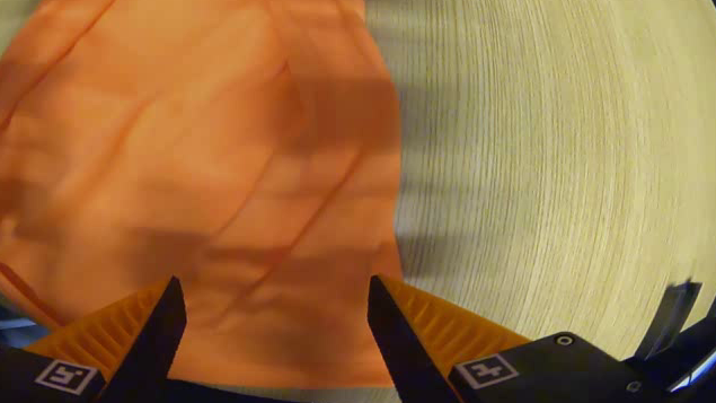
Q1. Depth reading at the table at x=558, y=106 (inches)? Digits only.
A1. 7.3

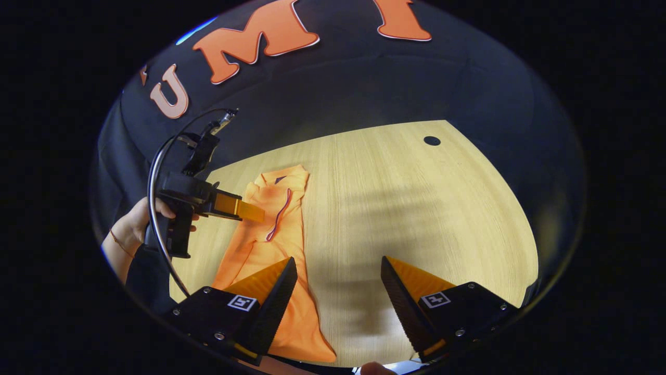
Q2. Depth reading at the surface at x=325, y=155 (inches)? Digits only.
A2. 19.5

